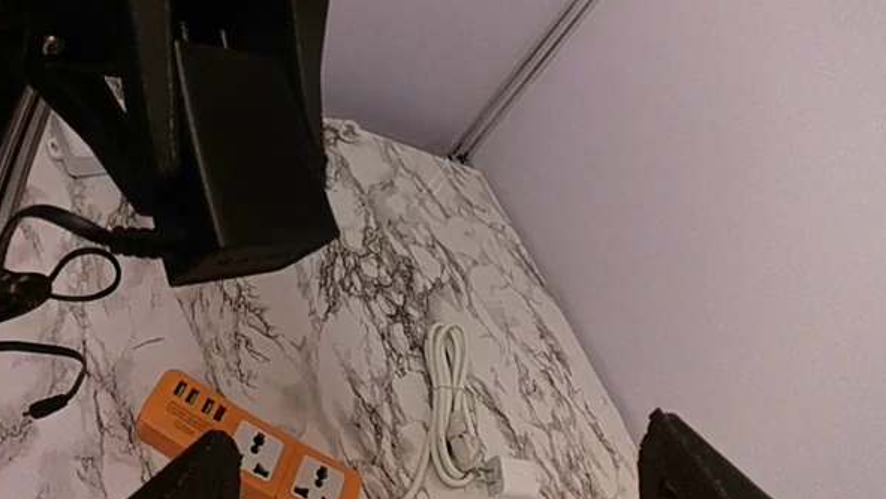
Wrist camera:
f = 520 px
Splitting the picture with one vertical line so the small white block near column 503, row 484 and the black plug near column 249, row 167 land on different sides, which side gets the small white block near column 503, row 484: left or right? right
Does a tool sliding straight from the small white block near column 503, row 484 to the black plug near column 249, row 167 move toward the image's left edge? yes
Suppose a leash fixed at the camera lets a toy go as far as the small white block near column 503, row 484 at most. Could the toy get to the black plug near column 249, row 167? yes
Ranking the objects by how close they appear to the image's bottom edge, closest first, does the black plug near column 249, row 167 rank above the small white block near column 503, row 484? no
Pulled directly away from the camera, would the small white block near column 503, row 484 lead the way ahead of the black plug near column 249, row 167? yes
